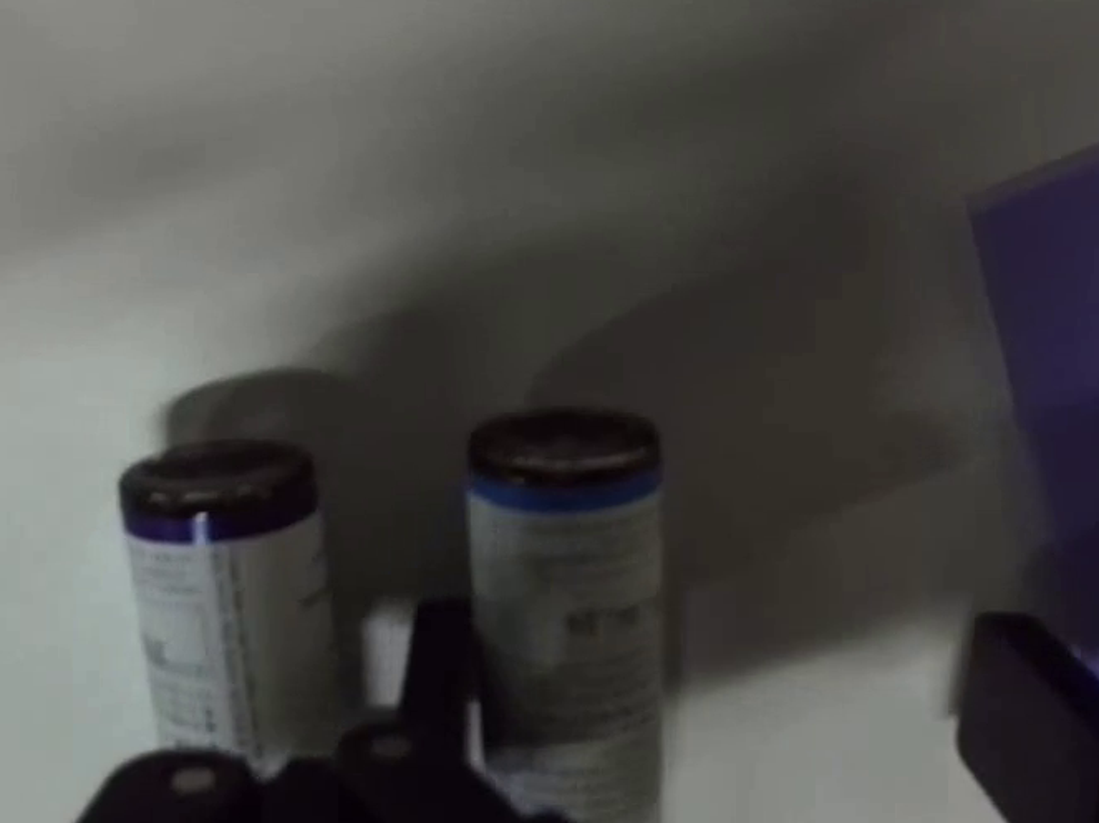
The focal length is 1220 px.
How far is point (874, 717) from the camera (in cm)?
17.5
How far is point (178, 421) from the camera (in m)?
0.160
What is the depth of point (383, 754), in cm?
11.9
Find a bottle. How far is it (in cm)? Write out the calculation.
Location: (572, 641)
Endpoints: (481, 649), (665, 645)
Size in the image = √((665 − 481)² + (649 − 645)²) = 184 px
Real size ≈ 2.2 cm
Distance from the camera = focal length × real size / size in the image = 1220 × 2.2 / 184 = 14.6 cm
